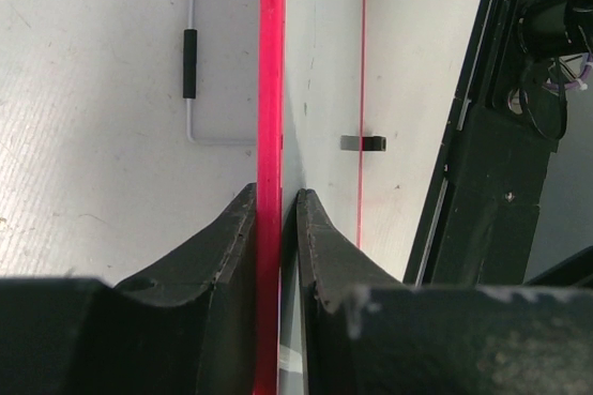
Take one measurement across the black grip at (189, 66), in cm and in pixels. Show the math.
Physical span ~ 5.3 cm
Edges: (189, 29), (189, 97)
Apparent span = 97 - 29 = 68 px
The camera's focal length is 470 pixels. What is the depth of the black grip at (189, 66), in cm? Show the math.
Distance = focal length * physical span / apparent span = 470 * 5.3 / 68 = 36.6 cm
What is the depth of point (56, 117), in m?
0.321
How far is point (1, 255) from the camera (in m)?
0.309
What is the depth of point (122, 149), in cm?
34.1
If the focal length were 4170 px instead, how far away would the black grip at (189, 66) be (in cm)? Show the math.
Distance = focal length * physical span / apparent span = 4170 * 5.3 / 68 = 325.0 cm
